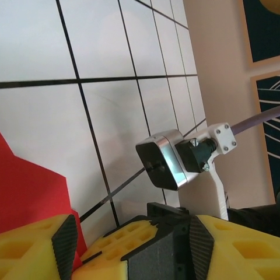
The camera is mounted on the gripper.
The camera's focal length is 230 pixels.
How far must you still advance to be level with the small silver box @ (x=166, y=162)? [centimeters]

6.6 cm

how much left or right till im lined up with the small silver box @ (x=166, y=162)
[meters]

right by 0.023 m

